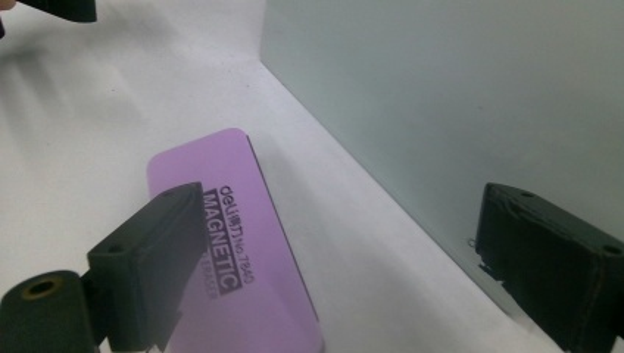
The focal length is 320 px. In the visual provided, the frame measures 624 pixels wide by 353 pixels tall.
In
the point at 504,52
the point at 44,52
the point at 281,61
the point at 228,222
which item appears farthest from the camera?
the point at 44,52

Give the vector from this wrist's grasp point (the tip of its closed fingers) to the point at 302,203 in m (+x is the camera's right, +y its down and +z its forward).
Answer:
(-0.013, 0.005, 0.053)

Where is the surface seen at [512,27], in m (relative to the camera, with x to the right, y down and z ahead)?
(0.063, -0.047, 0.099)

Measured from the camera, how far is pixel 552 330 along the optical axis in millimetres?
69

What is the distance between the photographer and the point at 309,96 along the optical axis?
194mm

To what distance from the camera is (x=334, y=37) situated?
0.163 meters

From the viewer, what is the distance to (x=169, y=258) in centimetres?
7.5

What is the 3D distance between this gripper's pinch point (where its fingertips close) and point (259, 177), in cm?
4.5

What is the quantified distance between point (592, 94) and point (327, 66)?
0.116 m

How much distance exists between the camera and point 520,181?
11.0 centimetres

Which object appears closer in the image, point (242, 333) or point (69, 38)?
point (242, 333)

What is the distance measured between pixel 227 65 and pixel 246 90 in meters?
0.033

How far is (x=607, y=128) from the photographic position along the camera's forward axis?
0.088 m

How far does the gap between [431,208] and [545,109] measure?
0.196 feet

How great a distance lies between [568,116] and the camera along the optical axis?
0.309 feet

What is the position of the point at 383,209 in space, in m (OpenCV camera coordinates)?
(0.036, 0.016, 0.159)

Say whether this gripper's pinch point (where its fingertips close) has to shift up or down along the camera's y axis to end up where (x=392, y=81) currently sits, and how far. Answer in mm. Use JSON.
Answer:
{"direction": "up", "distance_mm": 51}

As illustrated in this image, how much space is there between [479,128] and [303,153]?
0.305 ft

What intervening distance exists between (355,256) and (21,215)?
0.608ft

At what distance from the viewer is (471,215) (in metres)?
0.129

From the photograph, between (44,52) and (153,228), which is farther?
(44,52)

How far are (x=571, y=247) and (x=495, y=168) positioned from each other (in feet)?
0.184

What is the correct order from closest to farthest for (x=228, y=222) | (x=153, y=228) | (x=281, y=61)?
(x=153, y=228), (x=228, y=222), (x=281, y=61)

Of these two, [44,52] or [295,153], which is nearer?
[295,153]

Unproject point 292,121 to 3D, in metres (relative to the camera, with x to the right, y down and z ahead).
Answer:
(-0.011, -0.034, 0.196)

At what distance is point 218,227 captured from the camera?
0.131 m

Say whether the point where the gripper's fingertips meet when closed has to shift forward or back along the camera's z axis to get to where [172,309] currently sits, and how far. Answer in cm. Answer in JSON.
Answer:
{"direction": "back", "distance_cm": 3.7}
